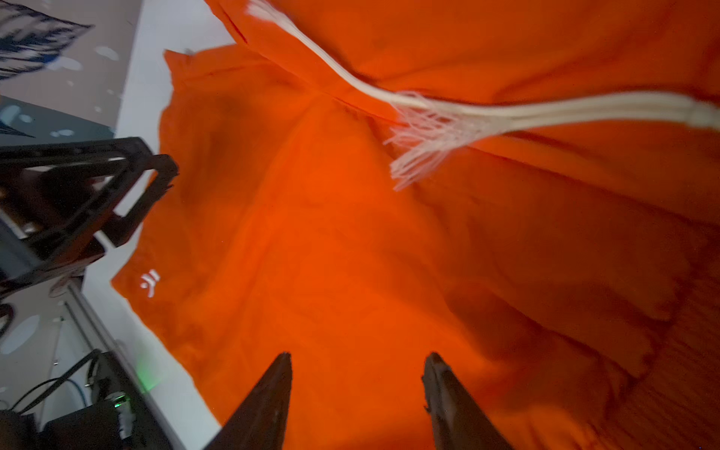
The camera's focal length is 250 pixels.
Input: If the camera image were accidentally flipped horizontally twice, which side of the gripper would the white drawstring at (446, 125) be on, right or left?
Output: right
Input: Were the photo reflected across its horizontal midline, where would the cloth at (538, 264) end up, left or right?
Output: right
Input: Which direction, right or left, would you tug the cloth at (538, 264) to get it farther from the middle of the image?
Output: right
